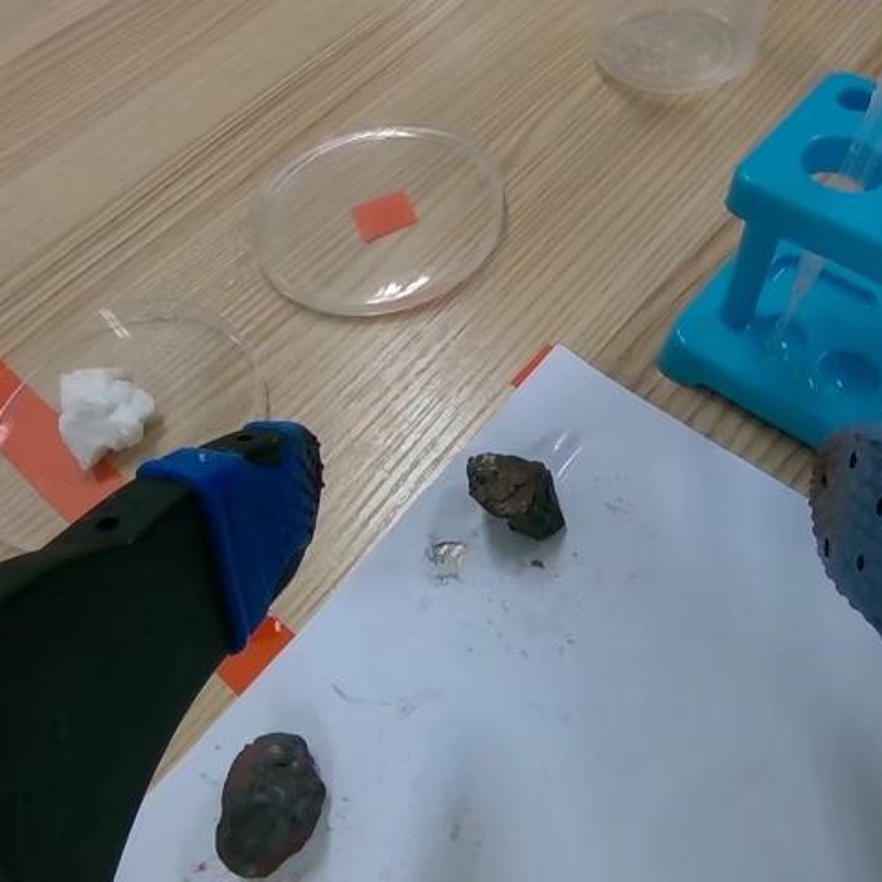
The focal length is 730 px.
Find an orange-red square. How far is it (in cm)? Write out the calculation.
Position in the image: (383, 215)
Opposite edges: (357, 226), (411, 204)
Size in pixels = √((411 − 357)² + (226 − 204)²) = 58 px
True size ≈ 2.2 cm
Depth = focal length × true size ÷ size in pixels = 730 × 2.2 ÷ 58 = 27.7 cm
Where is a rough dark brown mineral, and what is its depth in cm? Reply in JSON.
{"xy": [272, 791], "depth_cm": 15.3}
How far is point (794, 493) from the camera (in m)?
0.196
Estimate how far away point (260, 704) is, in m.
0.180
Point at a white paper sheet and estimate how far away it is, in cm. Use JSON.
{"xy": [666, 702], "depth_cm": 17.3}
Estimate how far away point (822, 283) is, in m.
0.216
